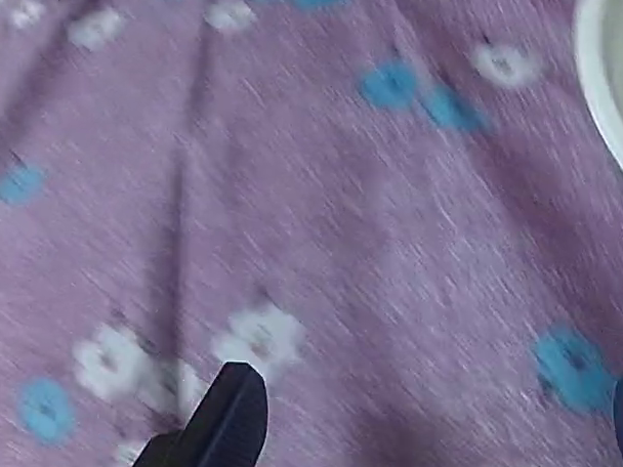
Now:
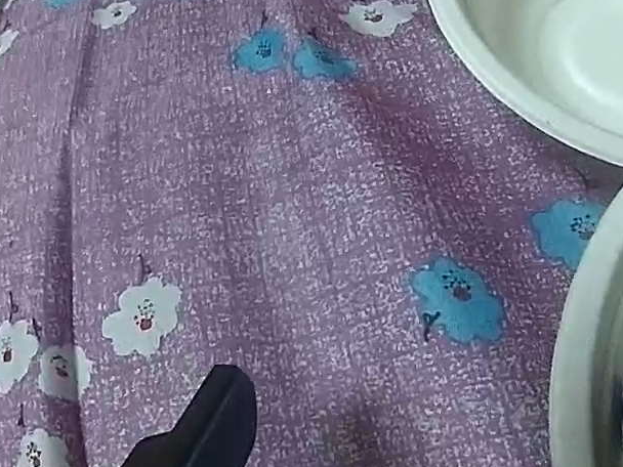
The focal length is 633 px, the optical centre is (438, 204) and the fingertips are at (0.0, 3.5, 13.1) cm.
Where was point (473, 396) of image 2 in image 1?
[579, 459]
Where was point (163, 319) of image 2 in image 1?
[279, 348]
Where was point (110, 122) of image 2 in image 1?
[227, 134]
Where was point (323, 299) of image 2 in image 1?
[442, 349]
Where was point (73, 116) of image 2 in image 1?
[186, 121]
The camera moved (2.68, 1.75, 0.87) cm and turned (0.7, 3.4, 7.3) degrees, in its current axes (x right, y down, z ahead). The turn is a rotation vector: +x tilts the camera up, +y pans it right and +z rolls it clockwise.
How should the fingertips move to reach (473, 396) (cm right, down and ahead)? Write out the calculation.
Match in image 1: (579, 459)
Lens distortion: too large to triangulate
Estimated depth ≈ 14.9 cm
Right of the camera ≈ 0.9 cm
Down from the camera ≈ 4.7 cm
From the fingertips = (right, down, depth) - fingertips = (0.9, 4.7, 14.9) - (0.0, 3.5, 13.1) = (0.9, 1.2, 1.8) cm
Between the fingers? maybe
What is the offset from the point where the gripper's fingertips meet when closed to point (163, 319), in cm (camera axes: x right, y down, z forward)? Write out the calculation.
Match in image 1: (279, 348)
Lens distortion: too large to triangulate
Estimated depth ≈ 16.4 cm
Right of the camera ≈ -7.7 cm
Down from the camera ≈ 3.2 cm
From the fingertips = (right, down, depth) - fingertips = (-7.7, 3.2, 16.4) - (0.0, 3.5, 13.1) = (-7.7, -0.3, 3.3) cm
Between the fingers? no
